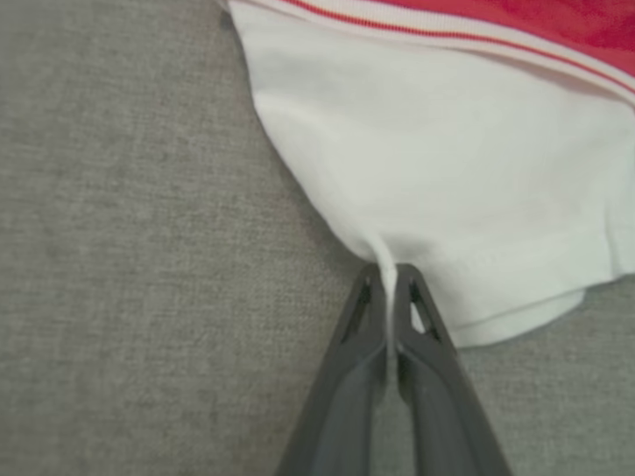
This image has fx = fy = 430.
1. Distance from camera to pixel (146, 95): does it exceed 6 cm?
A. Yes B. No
A
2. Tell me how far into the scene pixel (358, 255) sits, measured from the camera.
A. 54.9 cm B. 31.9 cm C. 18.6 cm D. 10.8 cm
D
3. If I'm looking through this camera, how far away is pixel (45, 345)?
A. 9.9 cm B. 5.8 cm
A
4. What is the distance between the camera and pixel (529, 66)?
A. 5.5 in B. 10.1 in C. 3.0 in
A
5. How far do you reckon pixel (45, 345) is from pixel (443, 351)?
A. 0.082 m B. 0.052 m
A
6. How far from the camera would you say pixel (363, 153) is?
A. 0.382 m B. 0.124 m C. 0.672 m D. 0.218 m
B
